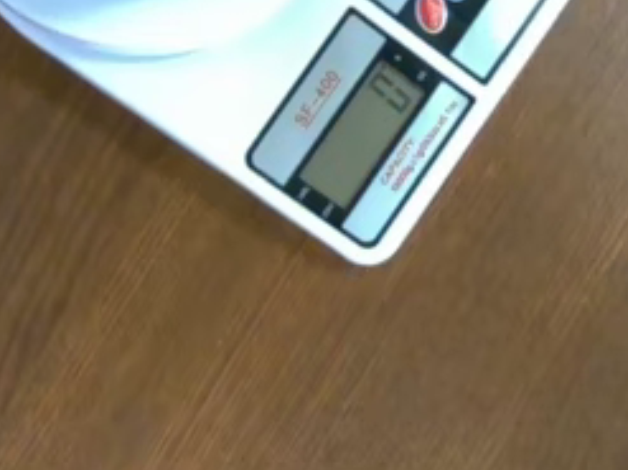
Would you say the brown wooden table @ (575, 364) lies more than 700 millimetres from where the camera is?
No.
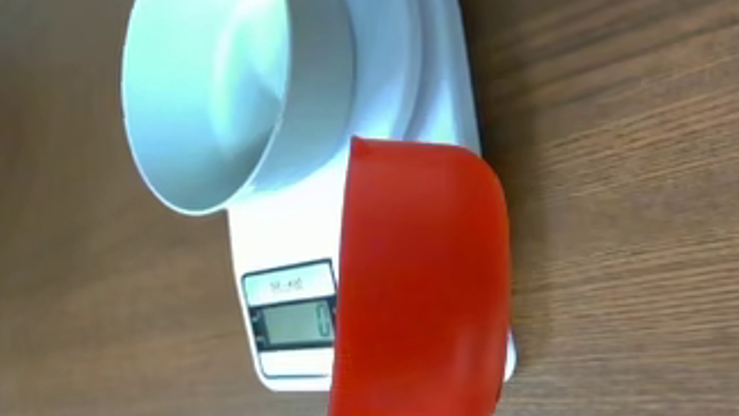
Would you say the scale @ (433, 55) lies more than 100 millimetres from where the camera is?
Yes.
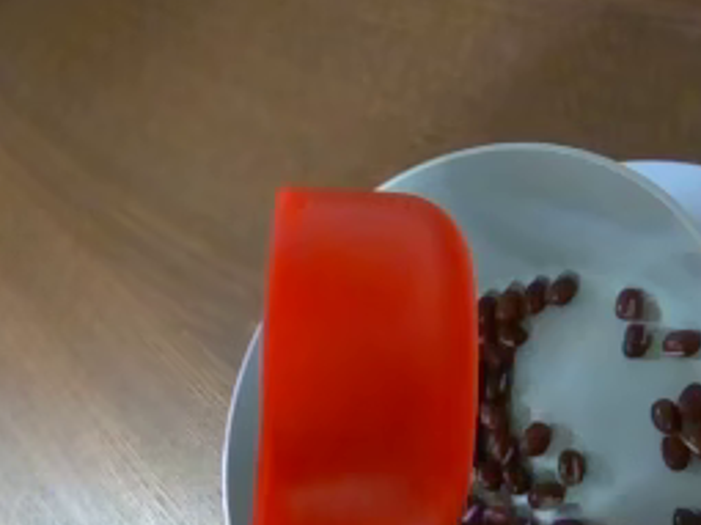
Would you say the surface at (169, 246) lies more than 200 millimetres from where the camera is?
Yes.
